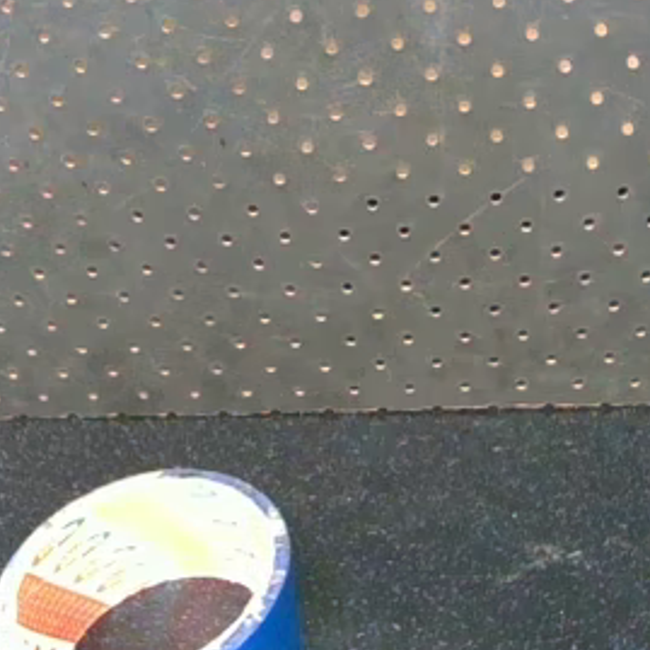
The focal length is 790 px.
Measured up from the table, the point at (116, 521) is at 4.2 cm.
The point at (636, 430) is 0.0 cm above the table.
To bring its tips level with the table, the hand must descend 15.3 cm.
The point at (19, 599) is 5.0 cm above the table.
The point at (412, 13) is 17.7 cm above the table.
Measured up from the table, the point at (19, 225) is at 10.2 cm.
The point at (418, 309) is 5.4 cm above the table.
